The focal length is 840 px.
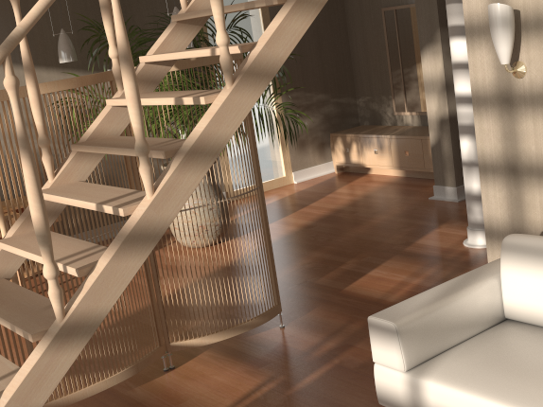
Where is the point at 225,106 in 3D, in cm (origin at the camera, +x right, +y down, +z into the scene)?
(-18, -37, 322)

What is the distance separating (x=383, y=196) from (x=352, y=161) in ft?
4.13

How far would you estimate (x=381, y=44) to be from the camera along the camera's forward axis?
9141 mm

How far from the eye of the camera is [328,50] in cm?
938

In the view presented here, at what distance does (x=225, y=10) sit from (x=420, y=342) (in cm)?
166

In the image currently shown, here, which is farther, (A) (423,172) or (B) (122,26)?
(A) (423,172)

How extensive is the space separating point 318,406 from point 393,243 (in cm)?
262

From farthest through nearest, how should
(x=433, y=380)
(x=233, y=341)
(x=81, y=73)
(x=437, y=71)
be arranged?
(x=81, y=73)
(x=437, y=71)
(x=233, y=341)
(x=433, y=380)

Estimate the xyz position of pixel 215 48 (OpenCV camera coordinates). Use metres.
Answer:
(-0.23, -0.64, 3.47)

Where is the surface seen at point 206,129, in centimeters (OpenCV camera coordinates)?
(-24, -28, 318)

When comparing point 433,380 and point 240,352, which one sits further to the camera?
point 240,352

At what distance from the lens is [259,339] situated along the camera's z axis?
4.86 metres

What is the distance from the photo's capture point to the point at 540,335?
3.34 meters

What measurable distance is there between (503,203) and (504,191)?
6cm

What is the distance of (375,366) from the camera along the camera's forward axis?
3.39m

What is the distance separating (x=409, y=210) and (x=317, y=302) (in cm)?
223

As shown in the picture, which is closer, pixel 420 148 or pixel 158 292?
pixel 158 292

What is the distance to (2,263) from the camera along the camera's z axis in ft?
12.2

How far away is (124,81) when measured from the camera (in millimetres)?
2990

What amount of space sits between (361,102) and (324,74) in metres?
0.60

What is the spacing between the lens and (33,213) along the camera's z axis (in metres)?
2.83

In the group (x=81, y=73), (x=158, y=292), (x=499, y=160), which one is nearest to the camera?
(x=499, y=160)

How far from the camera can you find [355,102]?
9679mm
